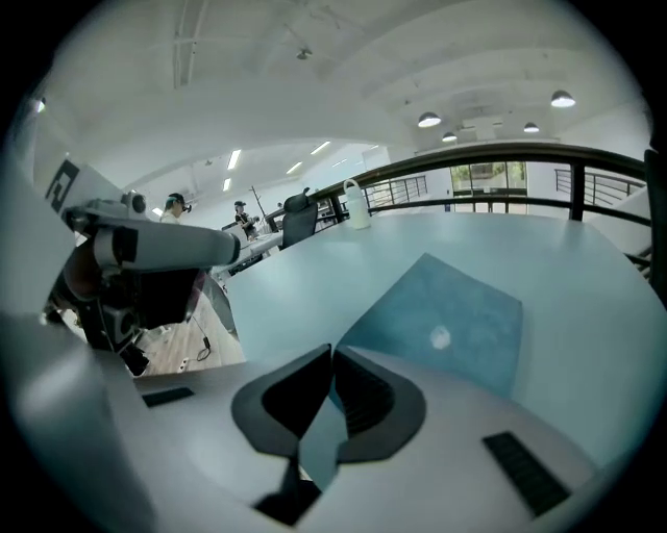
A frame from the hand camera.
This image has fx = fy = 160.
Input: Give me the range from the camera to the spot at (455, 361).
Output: approx. 11 cm
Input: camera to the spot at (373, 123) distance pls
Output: approx. 320 cm
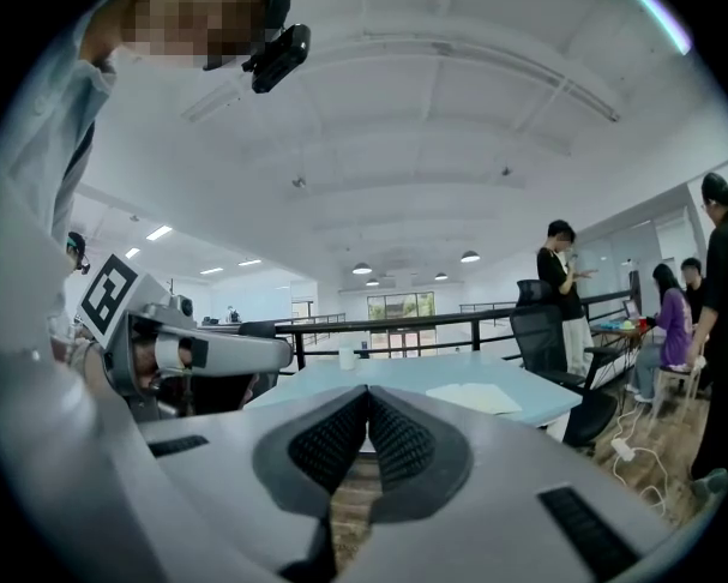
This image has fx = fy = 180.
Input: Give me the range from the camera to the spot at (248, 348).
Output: approx. 12 cm
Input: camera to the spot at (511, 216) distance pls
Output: approx. 384 cm
